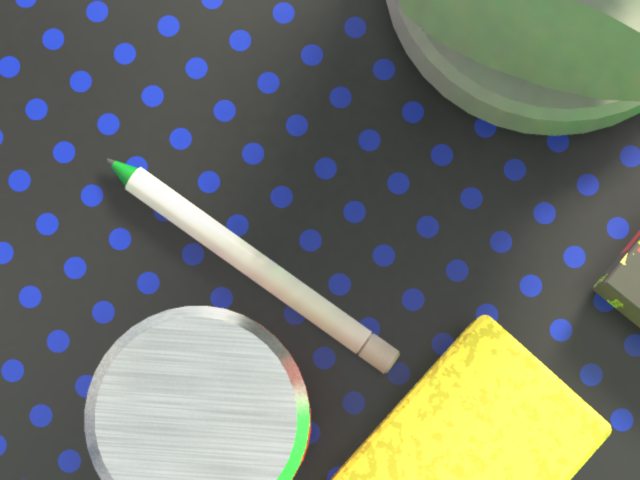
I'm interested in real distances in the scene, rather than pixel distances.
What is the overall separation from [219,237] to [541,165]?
0.444ft

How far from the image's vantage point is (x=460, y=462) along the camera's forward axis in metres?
0.54

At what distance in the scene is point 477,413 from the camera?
544 millimetres

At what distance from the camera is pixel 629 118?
23.52 inches

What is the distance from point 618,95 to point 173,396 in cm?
20.0

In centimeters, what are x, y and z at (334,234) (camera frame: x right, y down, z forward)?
(0.6, -0.2, 59.1)

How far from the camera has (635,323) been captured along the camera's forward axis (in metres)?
0.58

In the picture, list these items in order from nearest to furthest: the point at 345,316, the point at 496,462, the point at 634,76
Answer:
the point at 634,76, the point at 496,462, the point at 345,316

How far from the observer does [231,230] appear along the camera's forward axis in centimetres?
59.1

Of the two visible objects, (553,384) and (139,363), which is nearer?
(139,363)

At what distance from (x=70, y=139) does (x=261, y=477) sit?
19.3cm

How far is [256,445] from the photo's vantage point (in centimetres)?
47.0

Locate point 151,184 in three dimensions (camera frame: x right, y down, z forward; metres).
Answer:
(-0.068, -0.022, 0.583)

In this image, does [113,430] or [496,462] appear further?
[496,462]

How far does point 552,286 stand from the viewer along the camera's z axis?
588mm

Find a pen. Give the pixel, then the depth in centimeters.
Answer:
[256,266], 57.8 centimeters

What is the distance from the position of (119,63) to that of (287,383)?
18.9 cm

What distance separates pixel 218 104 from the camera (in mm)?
598
